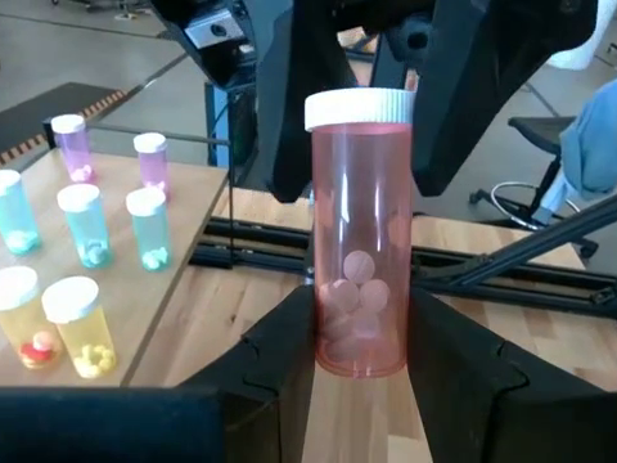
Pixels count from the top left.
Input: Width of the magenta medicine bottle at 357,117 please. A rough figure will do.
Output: 2 centimetres
